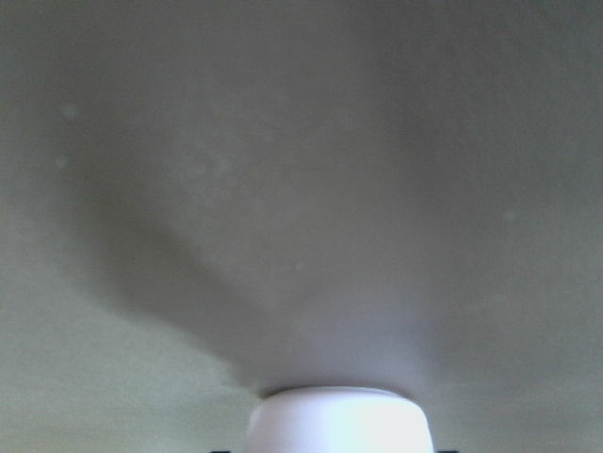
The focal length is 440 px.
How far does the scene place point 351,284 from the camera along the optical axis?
71mm

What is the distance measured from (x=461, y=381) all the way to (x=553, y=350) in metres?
0.032

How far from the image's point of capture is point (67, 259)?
65mm

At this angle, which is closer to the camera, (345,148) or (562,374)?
(345,148)

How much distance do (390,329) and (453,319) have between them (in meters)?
0.013

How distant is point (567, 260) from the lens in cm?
6.3

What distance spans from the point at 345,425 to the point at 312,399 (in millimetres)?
11

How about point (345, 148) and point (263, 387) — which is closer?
point (345, 148)

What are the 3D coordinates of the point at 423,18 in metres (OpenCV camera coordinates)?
(0.009, -0.016, 0.033)

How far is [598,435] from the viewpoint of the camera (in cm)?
20.0

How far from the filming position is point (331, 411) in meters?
0.119

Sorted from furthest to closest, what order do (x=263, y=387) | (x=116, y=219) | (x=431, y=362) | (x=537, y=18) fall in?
(x=263, y=387) → (x=431, y=362) → (x=116, y=219) → (x=537, y=18)

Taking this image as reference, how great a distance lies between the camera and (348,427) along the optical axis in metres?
0.116

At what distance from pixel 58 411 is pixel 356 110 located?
0.631 ft

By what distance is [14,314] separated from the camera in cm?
8.5

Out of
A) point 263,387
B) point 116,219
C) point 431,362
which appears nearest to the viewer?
point 116,219

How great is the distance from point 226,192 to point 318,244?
16mm

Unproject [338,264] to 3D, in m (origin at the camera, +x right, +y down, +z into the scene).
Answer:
(0.006, 0.005, 0.066)

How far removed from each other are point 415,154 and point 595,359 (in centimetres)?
8.9

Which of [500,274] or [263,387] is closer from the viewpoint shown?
[500,274]

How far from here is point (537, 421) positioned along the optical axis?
0.565ft

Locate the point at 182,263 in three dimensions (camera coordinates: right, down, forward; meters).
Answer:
(-0.018, 0.005, 0.067)

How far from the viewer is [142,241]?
0.062 meters
